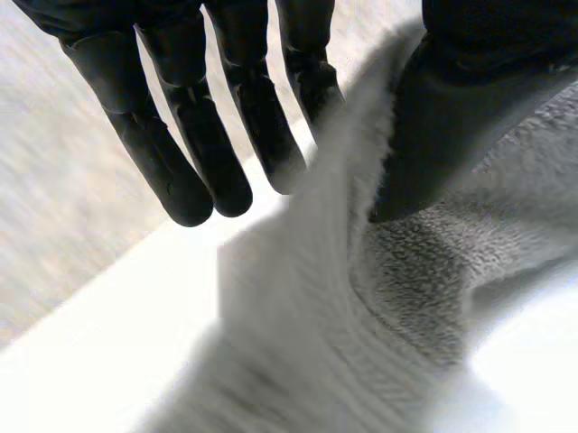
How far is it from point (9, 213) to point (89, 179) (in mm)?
111

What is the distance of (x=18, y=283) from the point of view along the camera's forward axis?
50.4 centimetres

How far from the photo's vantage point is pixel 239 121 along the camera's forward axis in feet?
2.160

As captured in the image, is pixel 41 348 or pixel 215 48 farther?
pixel 215 48

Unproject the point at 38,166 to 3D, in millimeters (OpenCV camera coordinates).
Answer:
(-361, -76, 504)

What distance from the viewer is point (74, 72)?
51.6cm

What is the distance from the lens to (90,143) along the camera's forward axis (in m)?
0.535

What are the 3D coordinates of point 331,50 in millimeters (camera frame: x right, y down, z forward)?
(89, -362, 752)

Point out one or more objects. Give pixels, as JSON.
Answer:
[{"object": "towel", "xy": [379, 299]}]

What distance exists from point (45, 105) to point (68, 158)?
0.252 ft

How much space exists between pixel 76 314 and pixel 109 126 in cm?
28.3

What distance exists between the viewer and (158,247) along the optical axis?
1.708ft

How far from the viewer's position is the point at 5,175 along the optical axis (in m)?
0.486

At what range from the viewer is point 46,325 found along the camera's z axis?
490 mm

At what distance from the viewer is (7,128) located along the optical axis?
0.481m

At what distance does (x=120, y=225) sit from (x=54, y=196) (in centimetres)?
9.9
